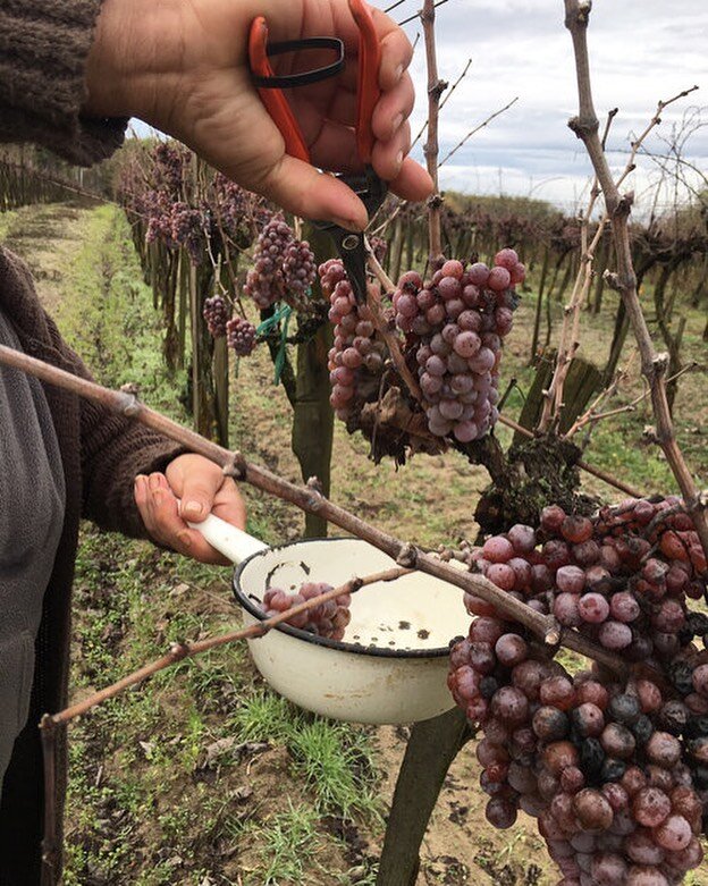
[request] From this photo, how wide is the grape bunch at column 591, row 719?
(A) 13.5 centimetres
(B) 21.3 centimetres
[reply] (A) 13.5 centimetres
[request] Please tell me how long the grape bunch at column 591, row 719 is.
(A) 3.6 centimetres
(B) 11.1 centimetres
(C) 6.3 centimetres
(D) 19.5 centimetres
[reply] (D) 19.5 centimetres
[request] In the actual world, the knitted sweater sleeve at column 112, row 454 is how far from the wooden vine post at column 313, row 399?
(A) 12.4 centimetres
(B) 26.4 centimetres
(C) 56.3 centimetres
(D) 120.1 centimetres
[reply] (C) 56.3 centimetres
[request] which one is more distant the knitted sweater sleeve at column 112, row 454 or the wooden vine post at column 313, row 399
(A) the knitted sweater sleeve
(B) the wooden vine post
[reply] (B) the wooden vine post
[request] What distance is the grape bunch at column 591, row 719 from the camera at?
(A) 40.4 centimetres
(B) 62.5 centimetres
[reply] (B) 62.5 centimetres
